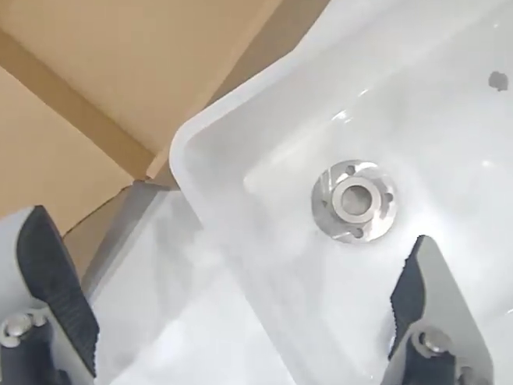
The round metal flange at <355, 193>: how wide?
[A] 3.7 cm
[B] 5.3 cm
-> B
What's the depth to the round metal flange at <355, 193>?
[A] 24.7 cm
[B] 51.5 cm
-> A
